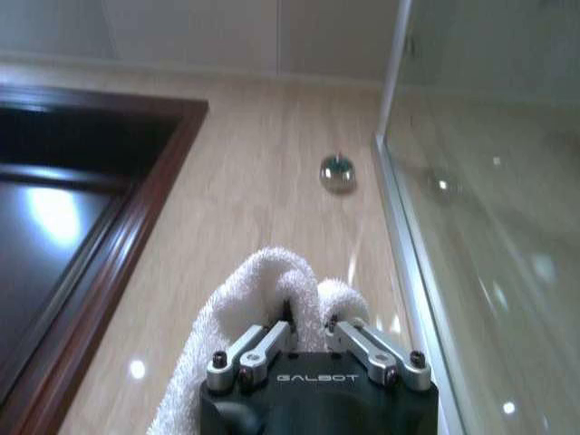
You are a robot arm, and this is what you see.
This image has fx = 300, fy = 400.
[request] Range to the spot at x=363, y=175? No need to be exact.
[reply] about 74 cm
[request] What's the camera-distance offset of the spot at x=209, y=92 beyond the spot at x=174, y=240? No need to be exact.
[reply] about 39 cm
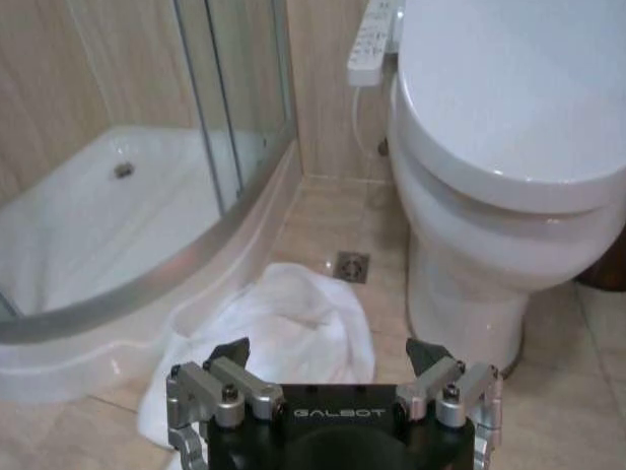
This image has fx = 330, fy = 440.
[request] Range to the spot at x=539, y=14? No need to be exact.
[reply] about 54 cm
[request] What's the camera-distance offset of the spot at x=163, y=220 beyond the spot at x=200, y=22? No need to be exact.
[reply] about 37 cm
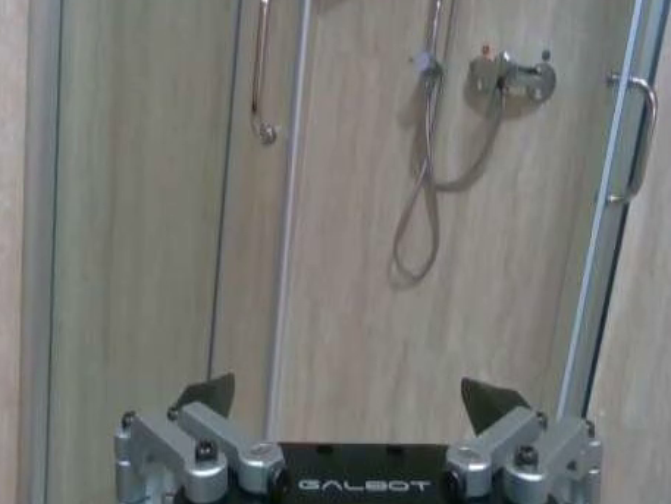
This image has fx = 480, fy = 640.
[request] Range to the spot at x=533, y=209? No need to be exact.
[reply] about 123 cm
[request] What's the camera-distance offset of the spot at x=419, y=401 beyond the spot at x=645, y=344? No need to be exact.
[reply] about 25 cm
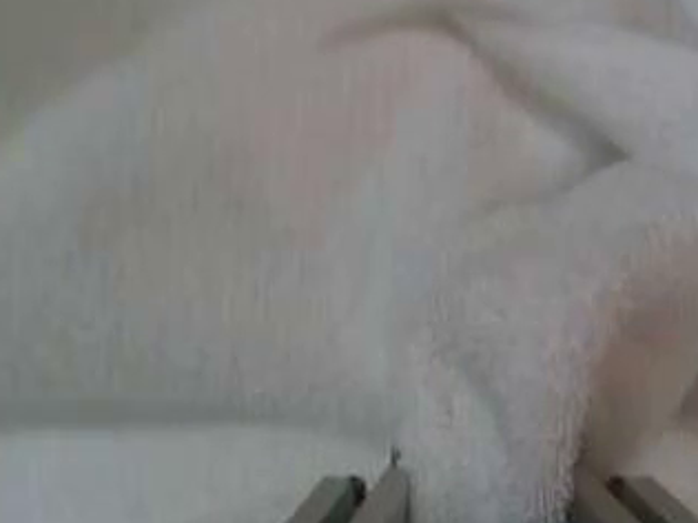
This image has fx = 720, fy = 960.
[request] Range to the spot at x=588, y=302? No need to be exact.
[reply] about 15 cm
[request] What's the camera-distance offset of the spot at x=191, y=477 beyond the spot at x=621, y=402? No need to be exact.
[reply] about 6 cm
